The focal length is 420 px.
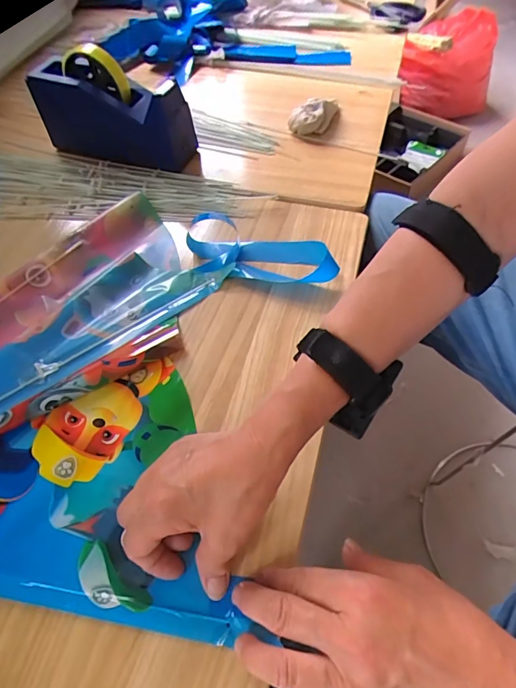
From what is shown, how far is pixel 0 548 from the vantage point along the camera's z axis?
32.5 centimetres

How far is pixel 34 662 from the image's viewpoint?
285mm

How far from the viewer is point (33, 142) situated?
0.626m

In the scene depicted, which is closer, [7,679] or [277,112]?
[7,679]

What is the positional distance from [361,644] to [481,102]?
5.316 feet

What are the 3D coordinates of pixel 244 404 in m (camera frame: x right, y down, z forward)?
(-0.012, 0.054, 0.378)

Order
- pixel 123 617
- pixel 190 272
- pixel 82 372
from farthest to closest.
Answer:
pixel 190 272 > pixel 82 372 > pixel 123 617

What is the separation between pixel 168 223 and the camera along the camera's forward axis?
0.517m

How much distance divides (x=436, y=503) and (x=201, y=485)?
692 mm

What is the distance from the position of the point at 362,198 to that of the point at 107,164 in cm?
34.3

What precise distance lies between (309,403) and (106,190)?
42.3 cm

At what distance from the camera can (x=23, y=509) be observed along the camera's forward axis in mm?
340

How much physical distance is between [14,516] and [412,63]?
146.8 centimetres

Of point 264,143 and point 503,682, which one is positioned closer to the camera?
point 503,682

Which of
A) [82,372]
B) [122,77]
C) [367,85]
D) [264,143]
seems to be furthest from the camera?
[367,85]

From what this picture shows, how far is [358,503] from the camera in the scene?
32.05 inches

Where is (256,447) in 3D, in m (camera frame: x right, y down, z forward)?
(-0.001, 0.066, 0.270)

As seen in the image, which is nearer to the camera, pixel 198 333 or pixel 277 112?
pixel 198 333

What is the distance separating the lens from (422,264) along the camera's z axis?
0.266 meters

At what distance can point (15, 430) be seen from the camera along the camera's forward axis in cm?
37.5

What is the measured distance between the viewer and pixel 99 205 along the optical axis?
53.4cm

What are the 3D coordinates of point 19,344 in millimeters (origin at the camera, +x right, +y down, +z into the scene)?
(-232, 1, 408)

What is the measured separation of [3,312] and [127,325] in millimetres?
134
